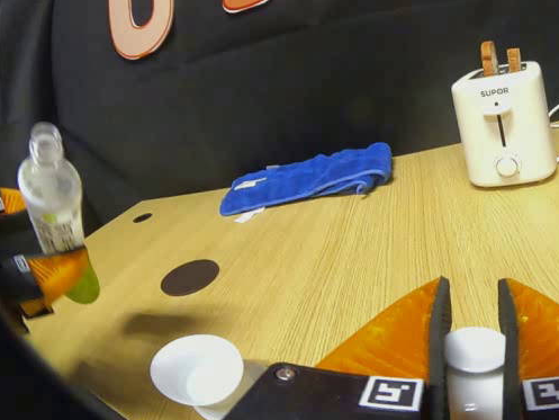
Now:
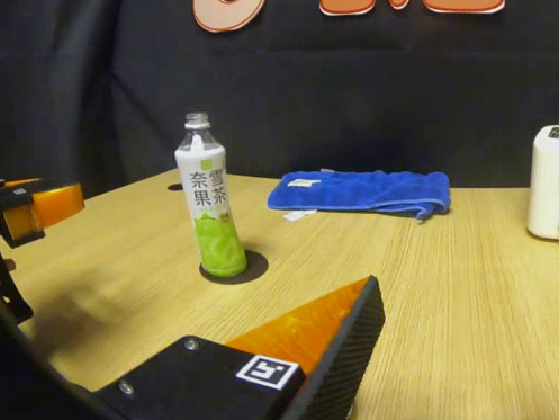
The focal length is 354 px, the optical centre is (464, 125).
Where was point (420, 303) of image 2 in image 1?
[358, 280]
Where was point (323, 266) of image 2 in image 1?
[268, 260]
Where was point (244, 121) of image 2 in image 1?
[183, 137]
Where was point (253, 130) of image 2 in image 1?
[193, 143]
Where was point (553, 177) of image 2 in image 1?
[478, 119]
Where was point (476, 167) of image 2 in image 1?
[419, 130]
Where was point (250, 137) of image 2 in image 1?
[192, 152]
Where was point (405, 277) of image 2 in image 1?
[345, 256]
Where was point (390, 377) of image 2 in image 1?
hidden
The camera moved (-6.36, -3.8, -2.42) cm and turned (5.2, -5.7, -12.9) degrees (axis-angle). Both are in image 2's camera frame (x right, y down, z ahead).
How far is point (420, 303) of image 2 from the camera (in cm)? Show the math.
In image 1: (358, 280)
Lens distortion: too large to triangulate
Estimated depth: about 33.5 cm
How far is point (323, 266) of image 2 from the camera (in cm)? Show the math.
In image 1: (268, 260)
Lens distortion: too large to triangulate
Estimated depth: about 39.9 cm
